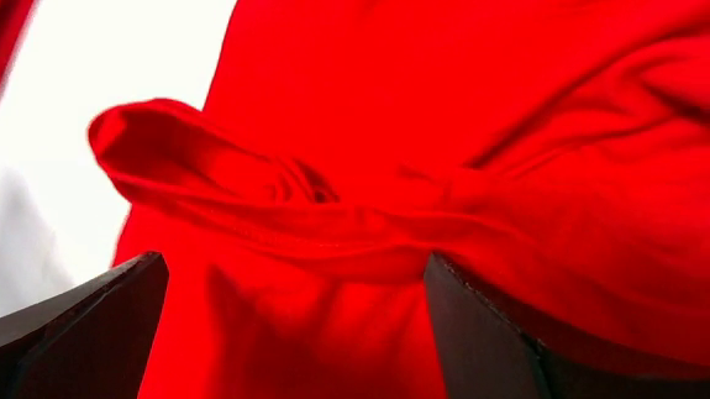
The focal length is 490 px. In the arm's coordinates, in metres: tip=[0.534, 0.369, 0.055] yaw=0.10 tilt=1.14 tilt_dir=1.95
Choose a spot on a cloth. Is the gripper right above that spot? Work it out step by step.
Cloth: pixel (290, 199)
Going straight down, the gripper lands at: (305, 267)
Error right in the image ≈ -0.006 m
Error up in the image ≈ 0.023 m
Image right, in the arm's axes = (cos(yaw), sin(yaw)) = (cos(0.10), sin(0.10)) = (0.995, 0.100)
Image up, in the arm's axes = (-sin(yaw), cos(yaw)) = (-0.100, 0.995)
Move = error right · image right + error up · image up = -0.006 · (0.995, 0.100) + 0.023 · (-0.100, 0.995) = (-0.008, 0.022) m
New position = tip + move = (0.534, 0.369) + (-0.008, 0.022) = (0.526, 0.391) m
Distance to move = √((-0.008)² + 0.022²) = 0.023 m
Lined up (within 0.02 m)? 0.023 ≥ 0.02, so no
